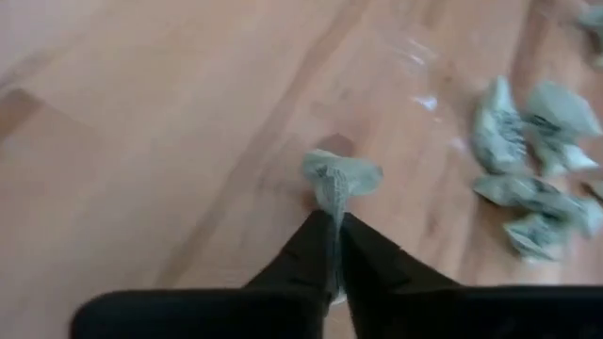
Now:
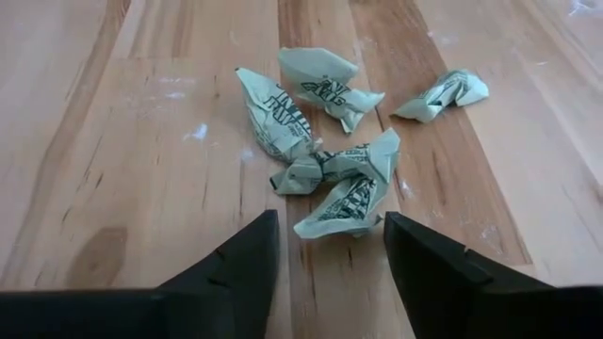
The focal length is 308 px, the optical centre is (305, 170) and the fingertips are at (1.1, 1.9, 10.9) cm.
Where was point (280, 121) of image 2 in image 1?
[504, 135]
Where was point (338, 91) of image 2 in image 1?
[565, 141]
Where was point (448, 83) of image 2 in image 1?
out of view
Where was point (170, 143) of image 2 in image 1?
[402, 96]
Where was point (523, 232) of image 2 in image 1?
out of view
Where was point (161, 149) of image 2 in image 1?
[395, 97]
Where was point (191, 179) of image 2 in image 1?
[412, 137]
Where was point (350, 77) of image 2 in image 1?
[583, 134]
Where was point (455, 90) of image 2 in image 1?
out of view
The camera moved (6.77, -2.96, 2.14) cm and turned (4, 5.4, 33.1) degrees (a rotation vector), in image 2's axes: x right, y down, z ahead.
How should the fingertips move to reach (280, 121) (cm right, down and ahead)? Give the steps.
Match in image 1: (504, 135)
Lens distortion: small
With the camera's turn undone = (504, 135) rotated by (-4, -5.4, -33.1) degrees = (422, 68)
Shift in x = 422 − 280 = 142 px
Pixels from centre = 422 − 305 = 117 px
Depth = (focal length × move right − pixels from centre × move ahead) / shift = (308 × 6.77 − 117 × 2.14) / 142 = (2085.16 − 250.38) / 142 = 1834.78 / 142 = 12.9 cm
Right of the camera = (x − centre x) × depth / focal length = (280 − 305) × 12.9 / 308 = -1.0 cm
Down from the camera = (y − centre y) × depth / focal length = (121 − 170) × 12.9 / 308 = -2.1 cm
From the fingertips = (right, down, depth) − fingertips = (-1.0, -2.1, 12.9) − (1.1, 1.9, 10.9) = (-2.1, -4.0, 2.0) cm
Between the fingers? no
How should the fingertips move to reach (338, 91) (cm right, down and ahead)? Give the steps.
Match in image 1: (565, 141)
Lens distortion: small
With the camera's turn undone = (565, 141) rotated by (-4, -5.4, -33.1) degrees = (470, 44)
Shift in x = 470 − 338 = 132 px
Pixels from centre = 470 − 305 = 165 px
Depth = (focal length × move right − pixels from centre × move ahead) / shift = (308 × 6.77 − 165 × 2.14) / 132 = (2085.16 − 353.1) / 132 = 1732.06 / 132 = 13.1 cm
Right of the camera = (x − centre x) × depth / focal length = (338 − 305) × 13.1 / 308 = 1.4 cm
Down from the camera = (y − centre y) × depth / focal length = (91 − 170) × 13.1 / 308 = -3.4 cm
From the fingertips = (right, down, depth) − fingertips = (1.4, -3.4, 13.1) − (1.1, 1.9, 10.9) = (0.3, -5.3, 2.2) cm
Between the fingers? no
